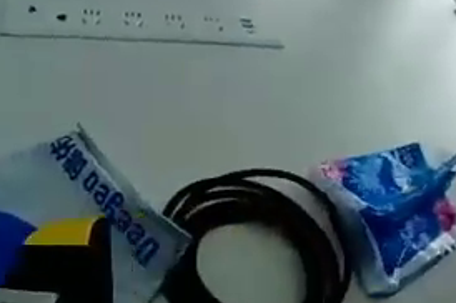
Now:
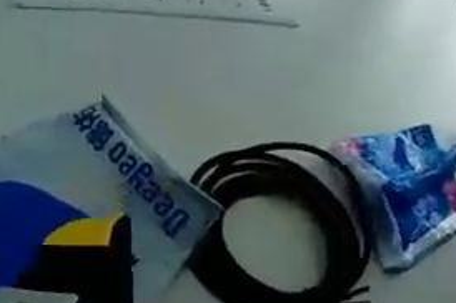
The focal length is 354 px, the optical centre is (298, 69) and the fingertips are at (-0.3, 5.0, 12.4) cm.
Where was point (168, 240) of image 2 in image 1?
[141, 268]
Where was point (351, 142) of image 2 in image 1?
[334, 165]
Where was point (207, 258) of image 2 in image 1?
[180, 286]
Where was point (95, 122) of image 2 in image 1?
[71, 151]
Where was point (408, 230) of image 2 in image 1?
[394, 254]
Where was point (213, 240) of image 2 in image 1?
[185, 269]
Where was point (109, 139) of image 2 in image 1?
[82, 168]
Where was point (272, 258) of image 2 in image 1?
[247, 287]
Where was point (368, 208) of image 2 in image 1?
[349, 235]
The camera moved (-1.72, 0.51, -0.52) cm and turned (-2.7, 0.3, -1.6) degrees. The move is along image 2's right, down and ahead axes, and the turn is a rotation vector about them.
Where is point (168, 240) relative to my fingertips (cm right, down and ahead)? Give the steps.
Match in image 1: (141, 268)
Lens distortion: too large to triangulate
Depth ≈ 15.1 cm
Right of the camera ≈ -6.4 cm
Down from the camera ≈ 8.4 cm
From the fingertips = (right, down, depth) − fingertips = (-6.4, 8.4, 15.1) − (-0.3, 5.0, 12.4) = (-6.1, 3.4, 2.7) cm
Between the fingers? no
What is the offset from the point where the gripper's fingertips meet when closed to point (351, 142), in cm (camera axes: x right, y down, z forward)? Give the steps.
Match in image 1: (334, 165)
Lens distortion: small
Corrected for the turn = (334, 165) rotated by (2.7, -0.3, 1.6) degrees = (329, 148)
Disparity in x = 329 − 351 = -22 px
Pixels from centre = 329 − 298 = 31 px
Depth = (focal length × move right − pixels from centre × move ahead) / disparity = (354 × (-1.72) − 31 × (-0.52)) / (-22) = (-608.88 − (-16.12)) / (-22) = -592.76 / (-22) = 26.9 cm
Right of the camera = (x − centre x) × depth / focal length = (351 − 298) × 26.9 / 354 = 4.0 cm
Down from the camera = (y − centre y) × depth / focal length = (142 − 69) × 26.9 / 354 = 5.5 cm
From the fingertips = (right, down, depth) − fingertips = (4.0, 5.5, 26.9) − (-0.3, 5.0, 12.4) = (4.3, 0.5, 14.5) cm
Between the fingers? no
